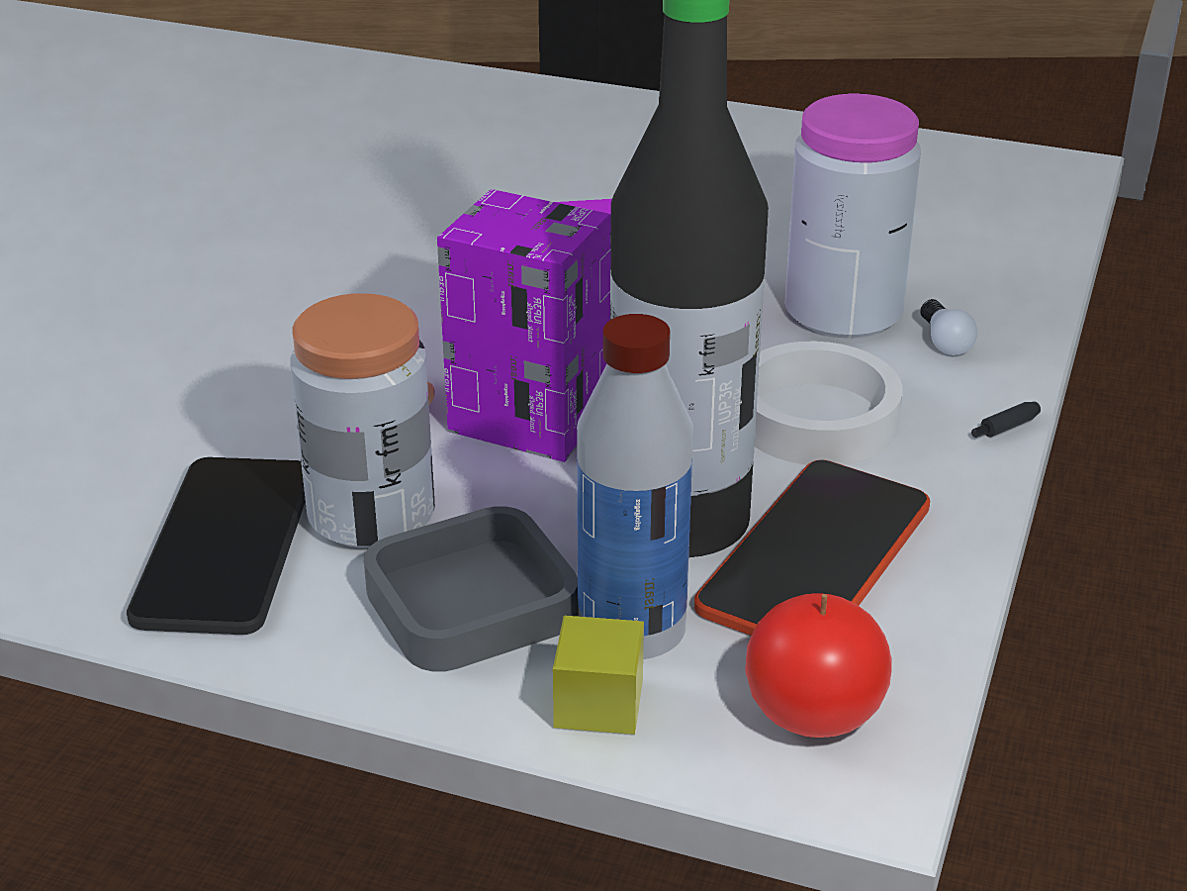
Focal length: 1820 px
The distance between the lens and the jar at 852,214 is 108.3 centimetres.
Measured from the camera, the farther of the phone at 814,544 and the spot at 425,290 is the spot at 425,290.
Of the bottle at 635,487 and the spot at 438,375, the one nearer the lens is the bottle at 635,487.
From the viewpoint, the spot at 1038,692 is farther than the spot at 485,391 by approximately 93.7 centimetres.
